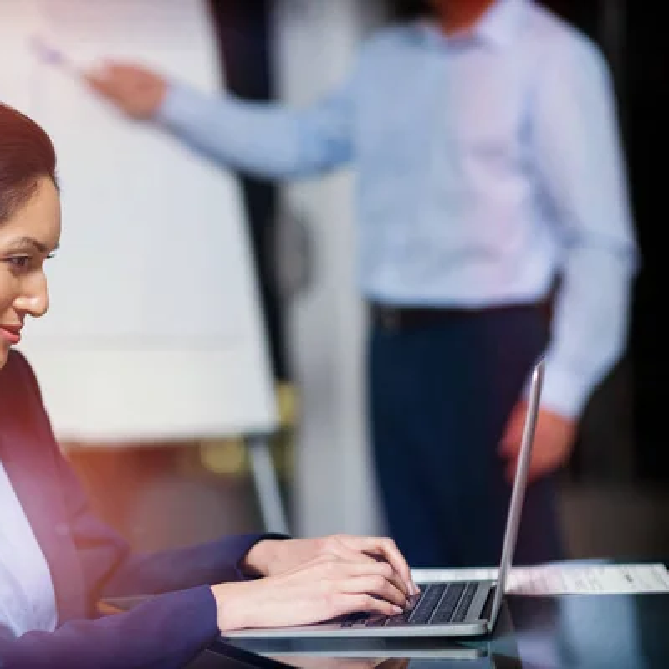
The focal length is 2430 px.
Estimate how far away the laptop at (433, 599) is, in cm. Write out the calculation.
Opposite edges: (226, 637), (542, 359)
Actual size ≈ 34.8 cm
Size in pixels = √((542 - 226)² + (637 - 359)²) = 421 px
Distance = focal length · actual size / size in pixels = 2430 · 34.8 / 421 = 200.9 cm
